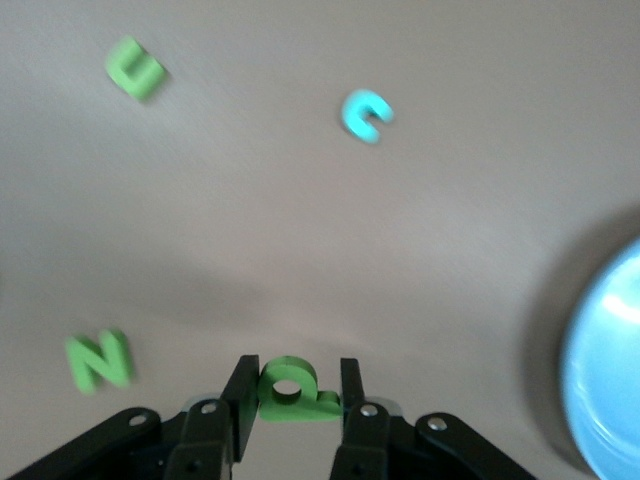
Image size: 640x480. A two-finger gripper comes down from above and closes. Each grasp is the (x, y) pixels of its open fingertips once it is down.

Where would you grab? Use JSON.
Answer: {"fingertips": [[120, 105], [147, 33]]}

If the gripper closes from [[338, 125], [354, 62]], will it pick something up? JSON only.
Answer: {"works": false, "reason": "slips"}

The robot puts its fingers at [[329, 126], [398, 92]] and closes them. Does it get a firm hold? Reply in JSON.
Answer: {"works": true}

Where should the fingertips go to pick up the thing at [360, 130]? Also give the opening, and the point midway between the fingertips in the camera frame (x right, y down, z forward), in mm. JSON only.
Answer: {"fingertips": [[351, 147], [379, 89]], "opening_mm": 36, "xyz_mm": [24, -72, 221]}

